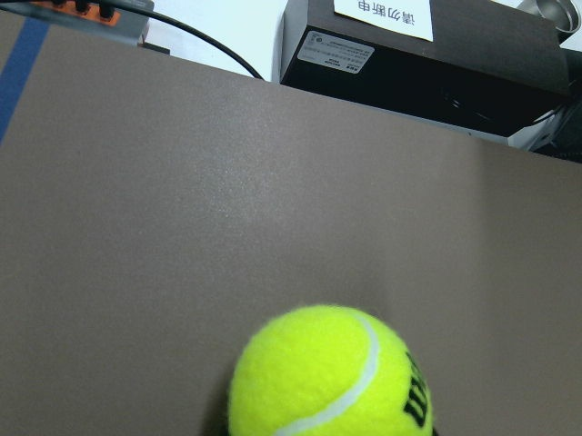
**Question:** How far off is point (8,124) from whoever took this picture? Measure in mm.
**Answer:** 171 millimetres

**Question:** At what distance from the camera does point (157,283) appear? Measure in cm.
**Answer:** 16.9 centimetres

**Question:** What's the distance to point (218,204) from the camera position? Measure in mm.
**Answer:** 187 millimetres

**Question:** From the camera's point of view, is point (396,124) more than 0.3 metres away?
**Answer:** no

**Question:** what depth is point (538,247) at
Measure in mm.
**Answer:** 234 millimetres

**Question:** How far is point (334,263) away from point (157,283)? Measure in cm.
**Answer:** 7.8 centimetres

